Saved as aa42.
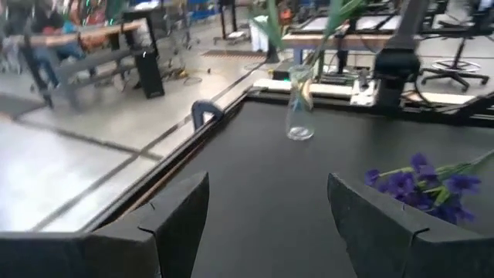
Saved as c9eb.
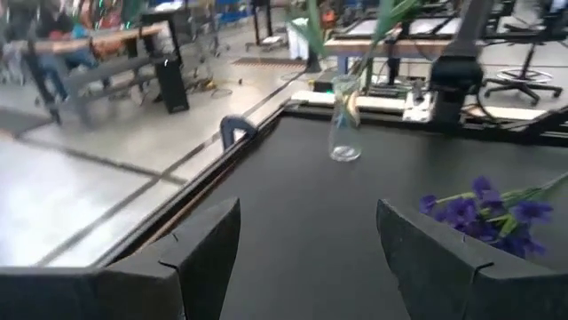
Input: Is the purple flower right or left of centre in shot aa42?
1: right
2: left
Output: 1: right
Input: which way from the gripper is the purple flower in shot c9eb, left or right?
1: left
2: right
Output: 2: right
